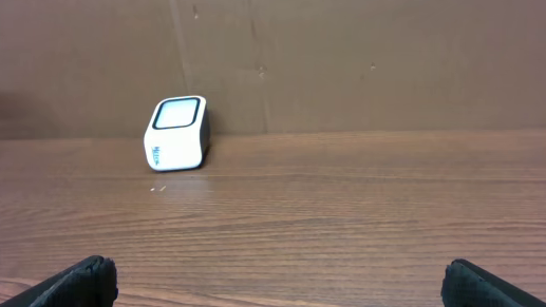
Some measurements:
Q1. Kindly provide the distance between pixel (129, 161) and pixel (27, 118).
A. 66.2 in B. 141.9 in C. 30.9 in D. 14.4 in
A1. D

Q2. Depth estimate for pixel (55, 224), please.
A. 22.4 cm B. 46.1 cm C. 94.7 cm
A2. B

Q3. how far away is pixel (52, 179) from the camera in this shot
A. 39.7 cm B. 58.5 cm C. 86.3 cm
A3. B

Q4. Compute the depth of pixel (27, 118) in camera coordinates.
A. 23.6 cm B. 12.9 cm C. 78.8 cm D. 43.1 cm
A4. C

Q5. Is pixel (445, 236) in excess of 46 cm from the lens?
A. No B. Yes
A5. A

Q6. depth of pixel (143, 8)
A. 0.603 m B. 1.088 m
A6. A

